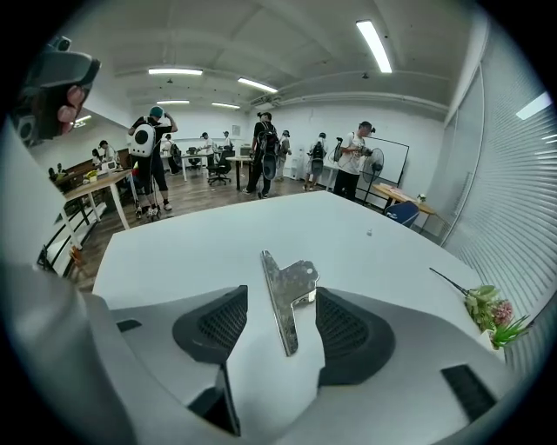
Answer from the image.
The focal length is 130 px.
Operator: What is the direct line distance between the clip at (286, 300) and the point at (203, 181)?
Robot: 443 cm
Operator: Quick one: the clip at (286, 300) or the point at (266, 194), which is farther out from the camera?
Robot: the point at (266, 194)
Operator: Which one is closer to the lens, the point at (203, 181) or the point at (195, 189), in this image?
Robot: the point at (195, 189)
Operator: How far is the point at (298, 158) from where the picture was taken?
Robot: 442 cm
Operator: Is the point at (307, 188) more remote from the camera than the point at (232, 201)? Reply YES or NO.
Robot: YES
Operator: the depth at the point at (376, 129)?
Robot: 243 cm
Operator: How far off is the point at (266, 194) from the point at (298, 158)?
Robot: 258 cm
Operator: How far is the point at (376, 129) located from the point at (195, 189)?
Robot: 480 cm
